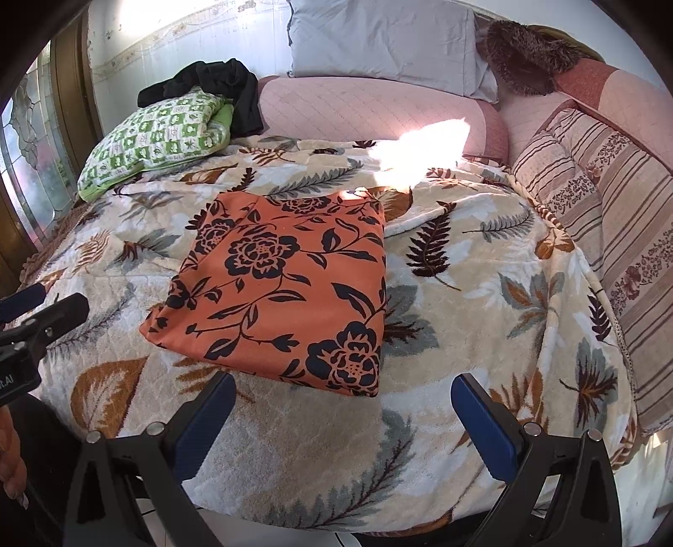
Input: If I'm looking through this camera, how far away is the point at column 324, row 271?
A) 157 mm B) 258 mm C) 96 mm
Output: B)
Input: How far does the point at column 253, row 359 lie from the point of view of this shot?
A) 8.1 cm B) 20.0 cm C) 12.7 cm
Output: B)
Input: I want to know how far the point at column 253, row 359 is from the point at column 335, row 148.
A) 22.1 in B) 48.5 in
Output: A)
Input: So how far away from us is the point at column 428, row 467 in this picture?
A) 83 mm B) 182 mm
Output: B)
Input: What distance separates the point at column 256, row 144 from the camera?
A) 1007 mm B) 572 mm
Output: B)
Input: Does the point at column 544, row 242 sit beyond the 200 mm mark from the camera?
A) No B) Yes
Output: B)
